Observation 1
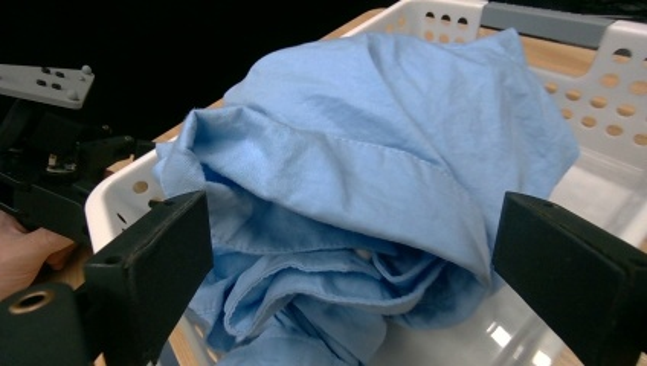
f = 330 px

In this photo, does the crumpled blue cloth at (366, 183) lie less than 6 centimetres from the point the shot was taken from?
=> No.
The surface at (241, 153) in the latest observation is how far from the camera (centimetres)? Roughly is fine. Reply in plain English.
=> The surface at (241, 153) in the latest observation sits about 10 centimetres away.
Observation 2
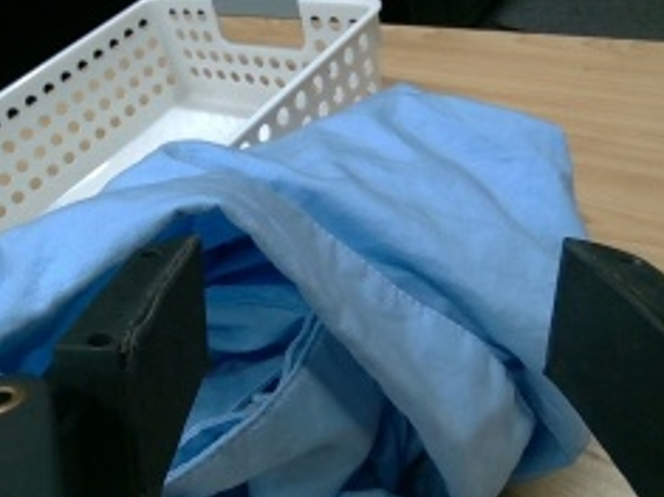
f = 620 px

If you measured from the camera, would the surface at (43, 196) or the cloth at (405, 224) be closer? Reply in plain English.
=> It looks like the cloth at (405, 224) is nearer.
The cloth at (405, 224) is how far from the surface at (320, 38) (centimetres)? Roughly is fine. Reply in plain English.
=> Around 25 centimetres, point to point.
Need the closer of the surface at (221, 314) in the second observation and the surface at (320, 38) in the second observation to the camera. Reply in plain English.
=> The surface at (221, 314) in the second observation is closer.
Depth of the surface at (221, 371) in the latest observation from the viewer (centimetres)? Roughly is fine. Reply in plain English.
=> 17 centimetres.
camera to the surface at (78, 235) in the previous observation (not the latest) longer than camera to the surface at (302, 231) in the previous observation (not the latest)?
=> Yes.
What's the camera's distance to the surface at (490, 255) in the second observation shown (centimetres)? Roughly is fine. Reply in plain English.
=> Roughly 16 centimetres.
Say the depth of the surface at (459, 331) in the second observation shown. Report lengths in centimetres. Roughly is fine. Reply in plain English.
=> It's about 16 centimetres away.
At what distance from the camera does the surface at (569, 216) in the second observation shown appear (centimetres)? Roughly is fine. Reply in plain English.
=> Roughly 19 centimetres from the viewpoint.
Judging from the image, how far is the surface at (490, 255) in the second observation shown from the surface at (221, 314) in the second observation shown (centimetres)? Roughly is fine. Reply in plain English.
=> approx 7 centimetres
